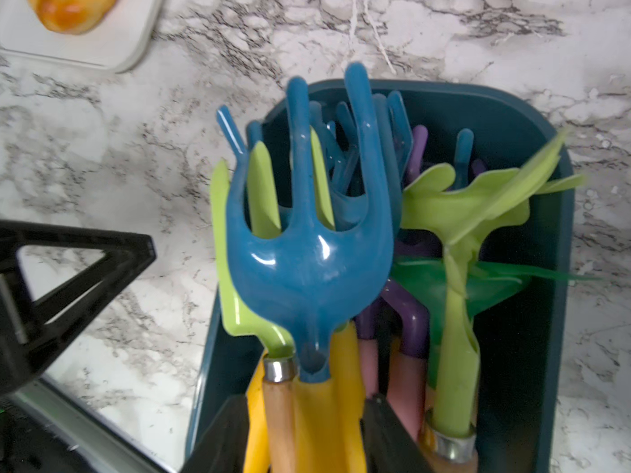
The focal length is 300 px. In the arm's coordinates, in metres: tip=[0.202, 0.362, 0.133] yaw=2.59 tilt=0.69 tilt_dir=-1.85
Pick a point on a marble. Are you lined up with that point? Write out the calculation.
Marble: pixel (69, 147)
Going straight down, the gripper lands at: (344, 356)
Gap right in the picture ≈ -0.273 m
Gap up in the picture ≈ 0.178 m
Picture right, in the arm's axes = (cos(yaw), sin(yaw)) = (cos(2.59), sin(2.59)) = (-0.852, 0.524)
Picture up, in the arm's axes = (-sin(yaw), cos(yaw)) = (-0.524, -0.852)
Move = gap right × picture right + gap up × picture up = -0.273 × (-0.852, 0.524) + 0.178 × (-0.524, -0.852) = (0.139, -0.295) m
New position = tip + move = (0.202, 0.362) + (0.139, -0.295) = (0.341, 0.067) m
Length of the move = √(0.139² + (-0.295)²) = 0.326 m
Lined up (within 0.02 m)? 0.326 ≥ 0.02, so no
